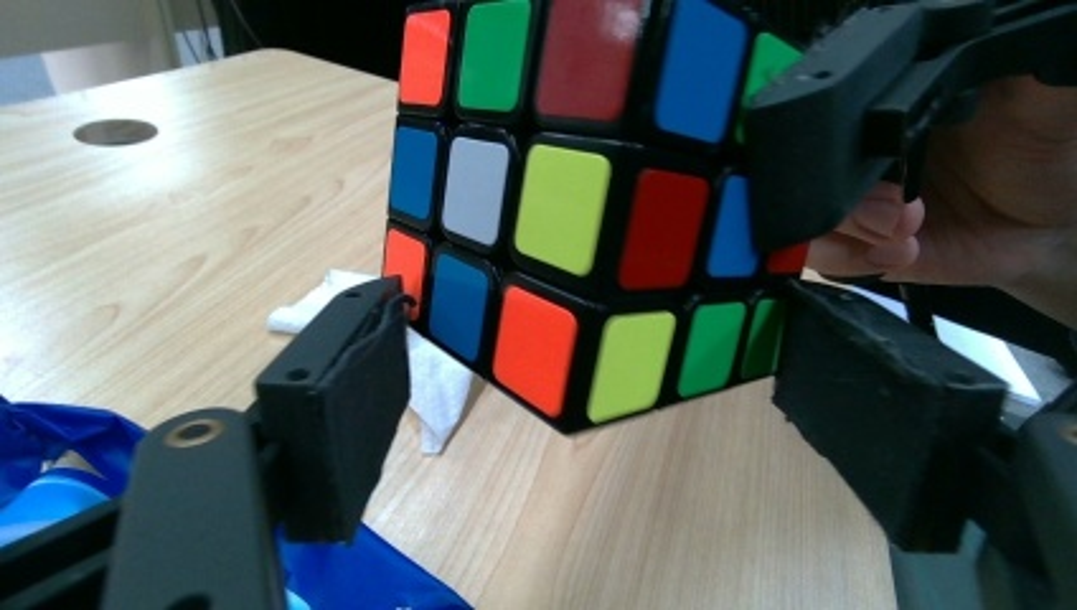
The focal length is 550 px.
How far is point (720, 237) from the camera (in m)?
0.095
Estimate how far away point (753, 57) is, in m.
0.088
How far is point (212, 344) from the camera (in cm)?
24.2
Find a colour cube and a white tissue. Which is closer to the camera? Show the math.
Colour cube: at (593, 283), depth ~ 8.4 cm
White tissue: at (443, 377), depth ~ 24.5 cm
Depths: 8.4 < 24.5
Closer to the camera: colour cube
